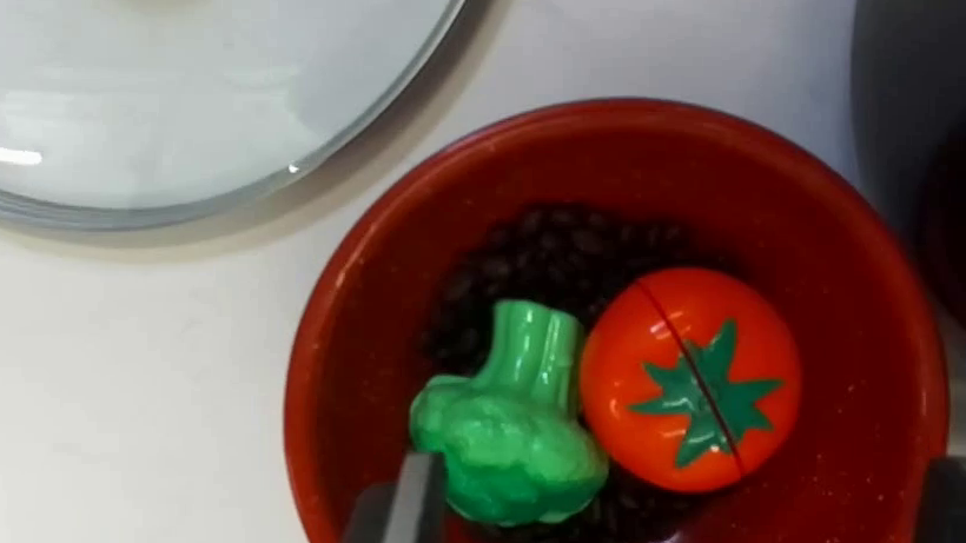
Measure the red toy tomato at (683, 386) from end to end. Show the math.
Actual size ~ 5.3 cm
Endpoints: (612, 458), (767, 303)
Apparent size = sqrt((767 - 612)**2 + (458 - 303)**2) = 219 px
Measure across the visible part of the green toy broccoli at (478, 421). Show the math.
Actual size ~ 4.5 cm
Endpoints: (411, 435), (576, 402)
Apparent size = sqrt((576 - 411)**2 + (435 - 402)**2) = 168 px
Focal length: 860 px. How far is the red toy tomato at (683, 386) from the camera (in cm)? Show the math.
Depth = focal length * actual size / apparent size = 860 * 5.3 / 219 = 20.8 cm
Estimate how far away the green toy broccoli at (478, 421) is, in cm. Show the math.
Depth = focal length * actual size / apparent size = 860 * 4.5 / 168 = 23.0 cm
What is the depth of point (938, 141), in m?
0.166
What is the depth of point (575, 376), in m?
0.224
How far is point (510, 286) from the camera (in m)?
0.234
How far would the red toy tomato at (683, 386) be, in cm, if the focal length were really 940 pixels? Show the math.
Depth = focal length * actual size / apparent size = 940 * 5.3 / 219 = 22.7 cm
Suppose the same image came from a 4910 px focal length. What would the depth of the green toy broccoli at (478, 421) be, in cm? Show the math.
Depth = focal length * actual size / apparent size = 4910 * 4.5 / 168 = 131.5 cm
